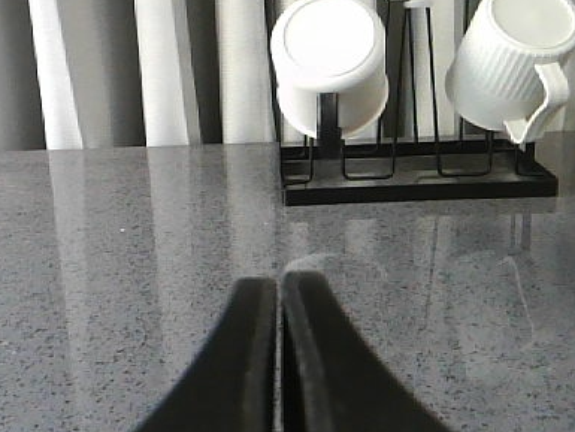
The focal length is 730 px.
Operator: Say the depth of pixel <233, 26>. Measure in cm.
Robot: Approximately 73.9 centimeters
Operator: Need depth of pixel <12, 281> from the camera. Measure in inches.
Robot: Approximately 19.2 inches
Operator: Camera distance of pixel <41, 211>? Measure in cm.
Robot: Approximately 60.9 centimeters
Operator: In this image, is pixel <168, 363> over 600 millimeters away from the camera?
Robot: No
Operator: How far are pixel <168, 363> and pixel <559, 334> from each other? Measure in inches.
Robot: Approximately 8.2 inches
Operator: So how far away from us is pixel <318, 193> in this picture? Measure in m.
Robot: Approximately 0.598 meters
